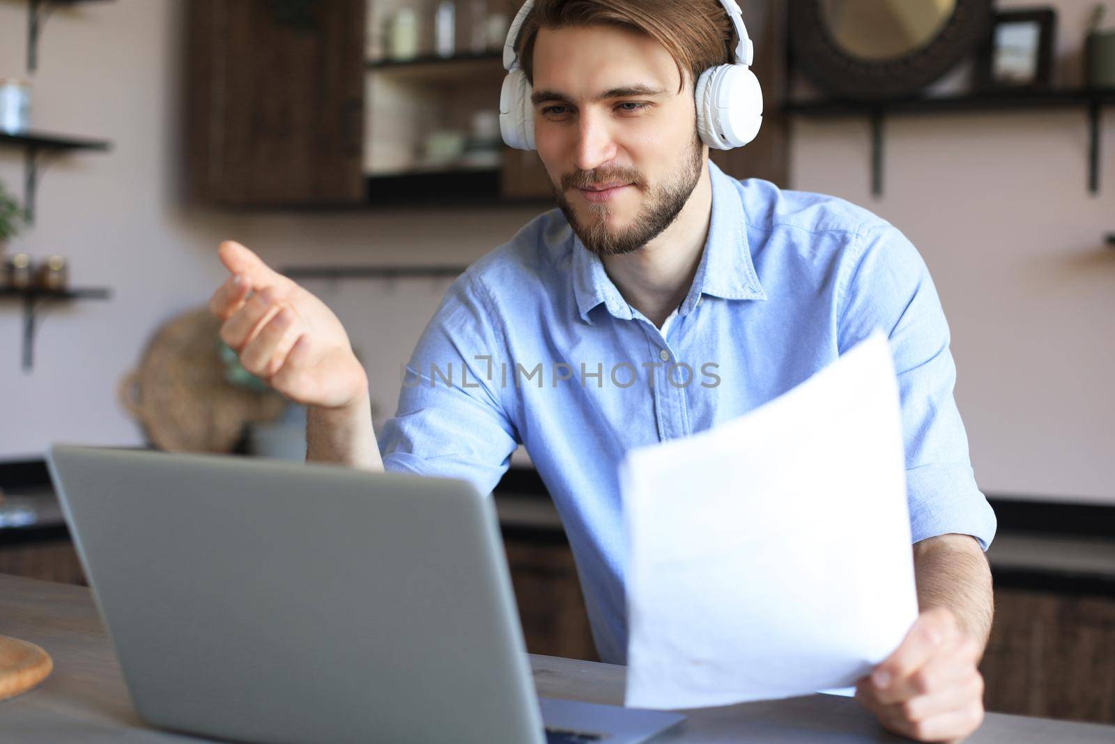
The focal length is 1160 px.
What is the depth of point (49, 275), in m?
3.08
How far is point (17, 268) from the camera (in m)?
3.04
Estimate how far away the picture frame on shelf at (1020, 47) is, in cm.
265.4
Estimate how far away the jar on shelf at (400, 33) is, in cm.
327.1
